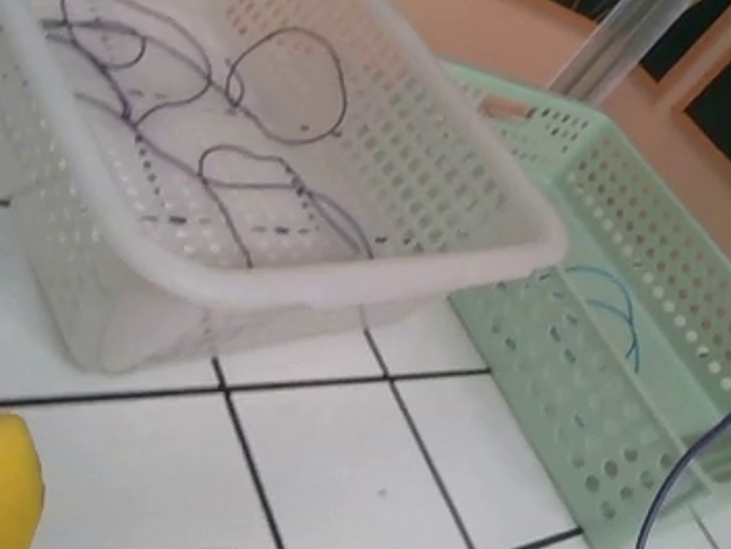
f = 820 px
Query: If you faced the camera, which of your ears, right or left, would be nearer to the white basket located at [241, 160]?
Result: Right.
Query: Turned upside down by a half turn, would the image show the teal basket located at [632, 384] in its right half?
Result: No.
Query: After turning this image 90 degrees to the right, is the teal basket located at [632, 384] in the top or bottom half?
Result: Bottom.
